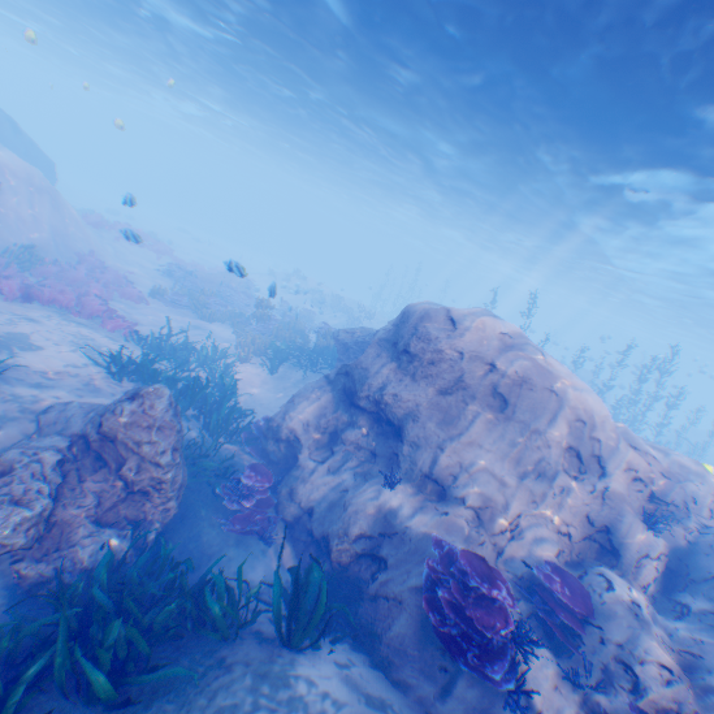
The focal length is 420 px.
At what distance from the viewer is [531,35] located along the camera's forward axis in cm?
1032

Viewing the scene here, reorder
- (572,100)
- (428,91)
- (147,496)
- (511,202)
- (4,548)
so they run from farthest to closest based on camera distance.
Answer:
(511,202) → (428,91) → (572,100) → (147,496) → (4,548)

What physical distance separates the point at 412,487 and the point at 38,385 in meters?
8.55

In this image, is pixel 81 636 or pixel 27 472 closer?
pixel 81 636

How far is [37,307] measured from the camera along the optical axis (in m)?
13.3

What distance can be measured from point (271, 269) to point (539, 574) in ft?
124

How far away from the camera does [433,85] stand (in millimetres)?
15145

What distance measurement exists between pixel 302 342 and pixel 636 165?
14814 mm

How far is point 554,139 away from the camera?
1521 cm

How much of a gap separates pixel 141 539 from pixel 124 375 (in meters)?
5.12

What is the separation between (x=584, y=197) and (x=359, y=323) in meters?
18.4

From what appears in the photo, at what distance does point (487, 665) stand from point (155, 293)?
68.4ft

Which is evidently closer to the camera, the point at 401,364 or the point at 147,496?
the point at 147,496

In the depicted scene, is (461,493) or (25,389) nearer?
(461,493)

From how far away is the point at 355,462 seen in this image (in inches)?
391

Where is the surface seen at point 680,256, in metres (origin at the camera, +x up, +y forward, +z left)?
(5.58, 21.94, -18.00)

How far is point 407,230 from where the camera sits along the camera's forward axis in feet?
210

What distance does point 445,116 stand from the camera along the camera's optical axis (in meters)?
17.4

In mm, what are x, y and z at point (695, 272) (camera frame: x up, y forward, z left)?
(5051, 23521, -20155)

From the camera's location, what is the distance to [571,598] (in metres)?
6.67

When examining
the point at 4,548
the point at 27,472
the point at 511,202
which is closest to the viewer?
the point at 4,548

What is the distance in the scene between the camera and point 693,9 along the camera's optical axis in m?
7.62

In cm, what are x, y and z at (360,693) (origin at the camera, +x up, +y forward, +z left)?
(-420, 538, -7)
